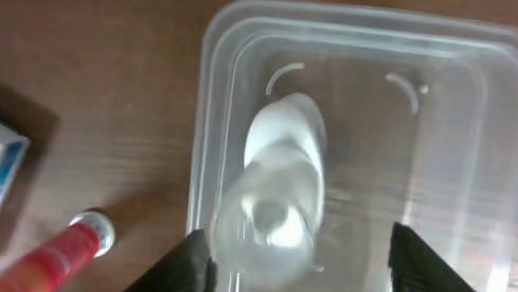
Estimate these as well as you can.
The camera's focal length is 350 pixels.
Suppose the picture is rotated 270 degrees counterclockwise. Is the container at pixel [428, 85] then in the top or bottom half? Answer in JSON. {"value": "bottom"}
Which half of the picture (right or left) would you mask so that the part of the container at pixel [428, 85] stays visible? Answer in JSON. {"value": "left"}
